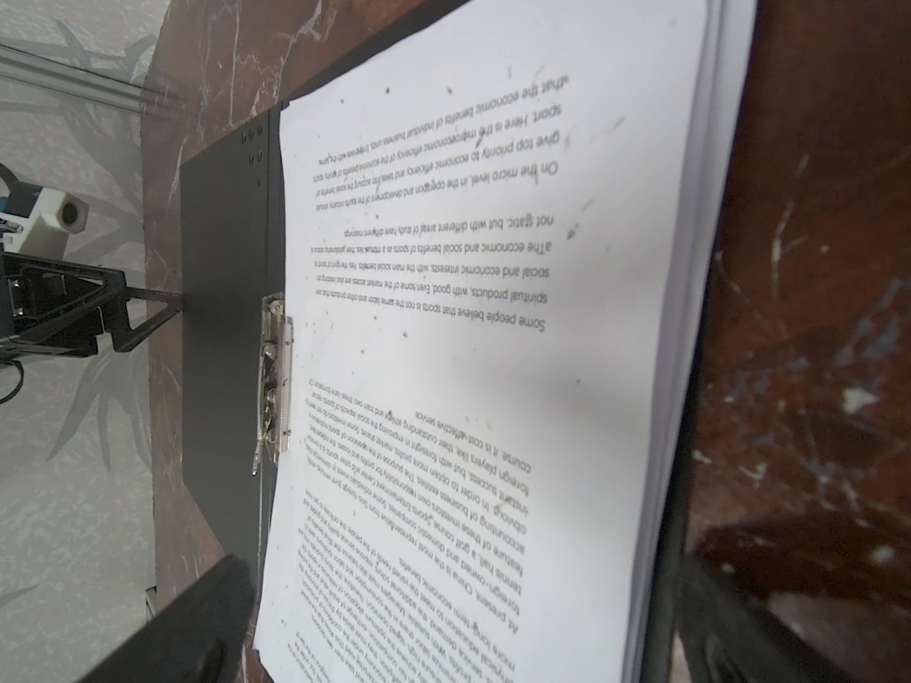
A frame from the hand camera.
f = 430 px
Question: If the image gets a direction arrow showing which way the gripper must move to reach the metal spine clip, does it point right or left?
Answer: left

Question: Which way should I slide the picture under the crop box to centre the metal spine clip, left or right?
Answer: right

